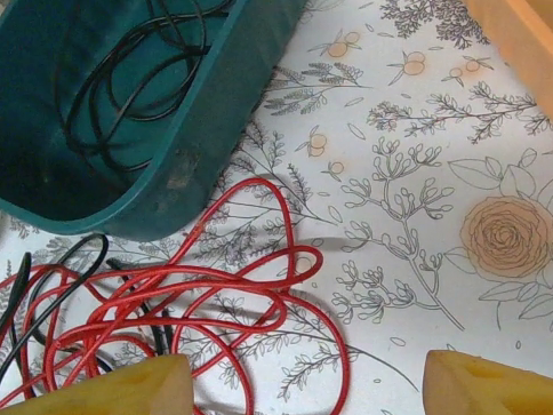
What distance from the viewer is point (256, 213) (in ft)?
0.806

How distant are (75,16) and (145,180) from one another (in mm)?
181

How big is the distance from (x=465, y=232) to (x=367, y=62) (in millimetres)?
112

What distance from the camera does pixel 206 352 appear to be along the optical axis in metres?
0.230

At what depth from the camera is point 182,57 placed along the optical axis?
11.61 inches

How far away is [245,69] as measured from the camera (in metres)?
0.234

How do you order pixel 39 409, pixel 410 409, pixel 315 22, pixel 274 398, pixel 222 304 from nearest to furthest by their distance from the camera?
pixel 39 409 < pixel 410 409 < pixel 274 398 < pixel 222 304 < pixel 315 22

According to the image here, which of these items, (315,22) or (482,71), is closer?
(482,71)

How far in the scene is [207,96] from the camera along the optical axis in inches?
8.32

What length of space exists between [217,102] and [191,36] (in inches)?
4.23

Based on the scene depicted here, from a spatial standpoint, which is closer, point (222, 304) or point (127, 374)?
point (127, 374)

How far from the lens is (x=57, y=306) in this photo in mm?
251

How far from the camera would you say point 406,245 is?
0.691ft

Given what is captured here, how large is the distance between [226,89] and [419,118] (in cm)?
10.1

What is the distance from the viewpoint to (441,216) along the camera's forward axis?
209 millimetres

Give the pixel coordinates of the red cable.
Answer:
[219,309]

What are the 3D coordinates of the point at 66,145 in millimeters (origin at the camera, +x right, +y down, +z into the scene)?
(-143, -42, 311)

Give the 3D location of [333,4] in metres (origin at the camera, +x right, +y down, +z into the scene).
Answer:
(0.035, -0.126, 0.273)
